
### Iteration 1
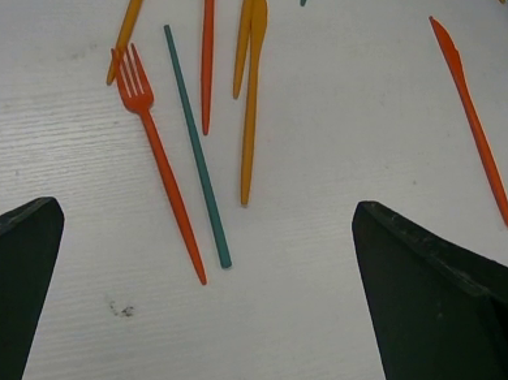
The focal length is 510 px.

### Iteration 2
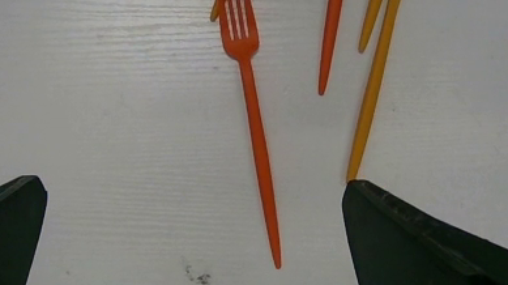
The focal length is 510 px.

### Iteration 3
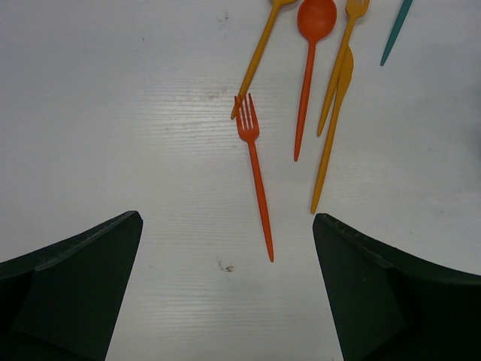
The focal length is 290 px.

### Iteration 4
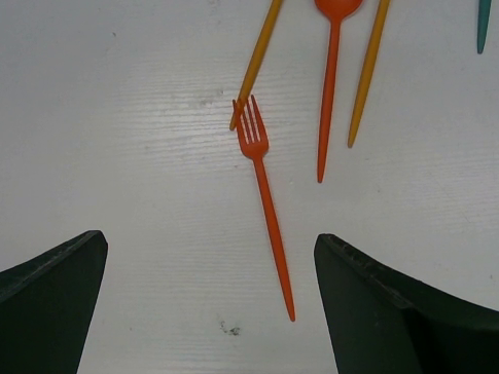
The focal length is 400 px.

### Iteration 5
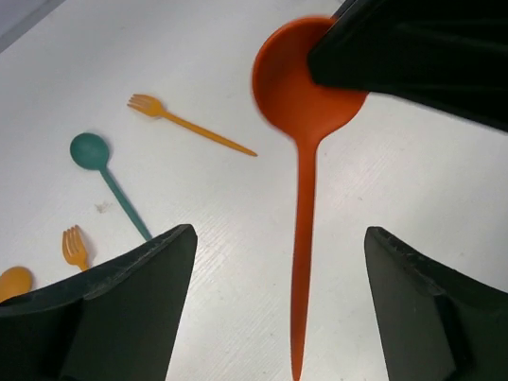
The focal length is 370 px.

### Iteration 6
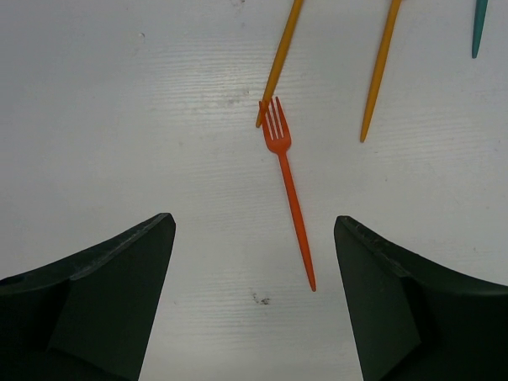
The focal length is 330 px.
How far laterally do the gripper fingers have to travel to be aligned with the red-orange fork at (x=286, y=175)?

right by 2.3 cm

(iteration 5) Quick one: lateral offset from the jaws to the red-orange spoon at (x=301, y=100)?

right by 0.8 cm

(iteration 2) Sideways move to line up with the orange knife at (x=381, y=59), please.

right by 10.8 cm

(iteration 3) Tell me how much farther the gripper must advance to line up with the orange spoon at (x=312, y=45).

23.2 cm

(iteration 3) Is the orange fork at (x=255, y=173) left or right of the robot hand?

right

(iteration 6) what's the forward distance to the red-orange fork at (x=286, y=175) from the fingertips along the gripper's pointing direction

11.0 cm

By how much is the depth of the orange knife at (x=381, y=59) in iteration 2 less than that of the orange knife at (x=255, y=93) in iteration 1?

7.6 cm

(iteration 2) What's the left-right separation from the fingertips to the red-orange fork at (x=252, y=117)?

right by 3.0 cm

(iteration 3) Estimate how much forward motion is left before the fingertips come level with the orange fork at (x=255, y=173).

12.4 cm

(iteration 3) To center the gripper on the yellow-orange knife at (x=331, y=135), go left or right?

right

